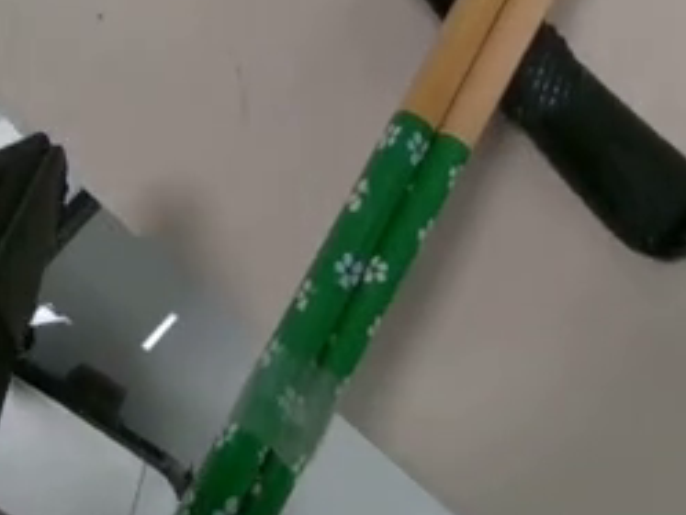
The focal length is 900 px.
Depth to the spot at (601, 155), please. It's 0.161 metres away.
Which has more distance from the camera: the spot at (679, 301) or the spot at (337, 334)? The spot at (679, 301) is more distant.
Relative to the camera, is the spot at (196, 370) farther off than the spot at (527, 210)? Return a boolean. true
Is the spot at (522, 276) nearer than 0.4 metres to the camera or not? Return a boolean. true
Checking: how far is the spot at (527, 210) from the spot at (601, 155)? roughly 0.022 metres
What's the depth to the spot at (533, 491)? Close to 0.173 metres.
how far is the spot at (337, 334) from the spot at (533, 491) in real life Roughly 0.059 metres in a straight line.
